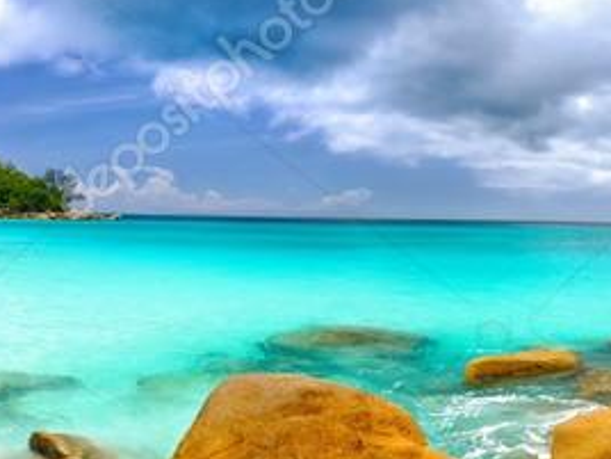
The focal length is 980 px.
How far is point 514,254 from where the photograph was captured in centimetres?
5411

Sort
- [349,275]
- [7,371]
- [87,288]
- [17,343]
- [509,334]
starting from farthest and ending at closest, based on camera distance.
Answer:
[349,275] → [87,288] → [509,334] → [17,343] → [7,371]

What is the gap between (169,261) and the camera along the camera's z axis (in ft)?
122

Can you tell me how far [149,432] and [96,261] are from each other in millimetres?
26822

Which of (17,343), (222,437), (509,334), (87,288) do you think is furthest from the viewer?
(87,288)

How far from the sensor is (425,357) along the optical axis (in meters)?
14.3

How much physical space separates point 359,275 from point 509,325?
12778mm

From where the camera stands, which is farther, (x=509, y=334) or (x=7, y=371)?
(x=509, y=334)

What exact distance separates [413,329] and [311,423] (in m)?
11.9

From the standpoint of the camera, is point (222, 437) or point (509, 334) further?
point (509, 334)

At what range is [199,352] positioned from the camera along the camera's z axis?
1412 centimetres

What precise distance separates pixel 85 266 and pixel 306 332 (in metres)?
17.1

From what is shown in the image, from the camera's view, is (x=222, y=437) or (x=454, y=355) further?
(x=454, y=355)

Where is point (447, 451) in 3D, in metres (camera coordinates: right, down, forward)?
(1.11, 1.87, 8.85)

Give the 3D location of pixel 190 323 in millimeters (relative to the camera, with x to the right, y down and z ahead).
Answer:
(-2138, 1670, 17535)

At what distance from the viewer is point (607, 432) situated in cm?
615

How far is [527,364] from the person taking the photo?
40.5 ft

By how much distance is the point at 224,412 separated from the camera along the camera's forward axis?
5.95 metres

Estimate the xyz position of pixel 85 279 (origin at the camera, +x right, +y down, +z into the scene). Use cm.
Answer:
(-603, 137, 2605)

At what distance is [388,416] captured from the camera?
6.03 meters

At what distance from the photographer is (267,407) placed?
19.3 ft

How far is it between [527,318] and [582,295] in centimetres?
638

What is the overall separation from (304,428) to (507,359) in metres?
6.87
